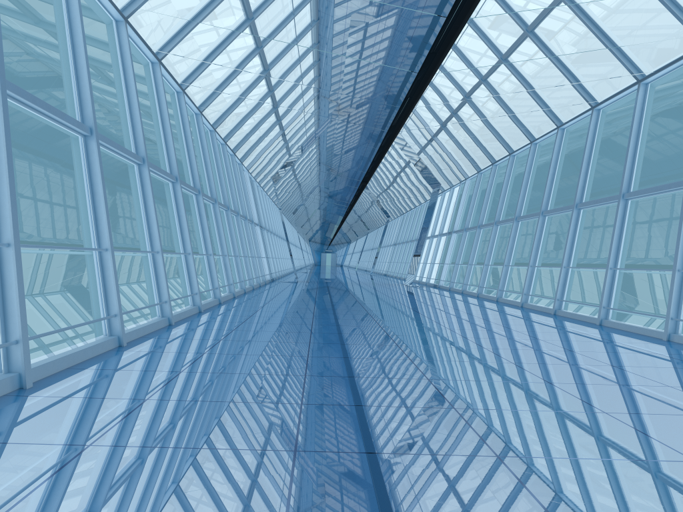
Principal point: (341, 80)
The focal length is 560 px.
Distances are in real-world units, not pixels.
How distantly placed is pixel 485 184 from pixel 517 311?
25804mm

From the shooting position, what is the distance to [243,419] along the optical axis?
10.9 feet

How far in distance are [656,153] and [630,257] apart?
8.10 m

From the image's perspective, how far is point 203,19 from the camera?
322 inches

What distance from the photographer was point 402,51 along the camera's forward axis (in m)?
7.61

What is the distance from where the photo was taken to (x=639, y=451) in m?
2.98

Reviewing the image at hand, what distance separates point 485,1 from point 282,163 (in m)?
14.8

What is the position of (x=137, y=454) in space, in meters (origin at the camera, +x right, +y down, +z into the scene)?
(-0.96, 1.77, 2.67)

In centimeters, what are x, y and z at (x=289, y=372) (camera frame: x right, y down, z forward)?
(-43, 245, 474)

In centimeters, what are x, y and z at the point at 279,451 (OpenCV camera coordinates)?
(-30, 183, 278)

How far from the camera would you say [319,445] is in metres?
2.90

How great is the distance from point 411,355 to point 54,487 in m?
4.19

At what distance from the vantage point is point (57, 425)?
3.08 m

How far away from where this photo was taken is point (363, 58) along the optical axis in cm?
819

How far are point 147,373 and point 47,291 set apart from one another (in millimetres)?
27173

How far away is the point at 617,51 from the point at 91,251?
2413 cm

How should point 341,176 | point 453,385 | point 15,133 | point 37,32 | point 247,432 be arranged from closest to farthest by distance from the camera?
point 247,432
point 453,385
point 341,176
point 15,133
point 37,32

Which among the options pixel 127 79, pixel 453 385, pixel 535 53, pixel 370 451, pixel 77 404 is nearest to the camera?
pixel 370 451

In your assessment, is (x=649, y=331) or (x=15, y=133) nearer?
(x=649, y=331)

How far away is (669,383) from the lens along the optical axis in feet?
15.8

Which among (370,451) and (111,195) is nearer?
(370,451)

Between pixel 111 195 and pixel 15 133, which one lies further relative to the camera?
pixel 15 133

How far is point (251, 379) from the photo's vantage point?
4.40 m
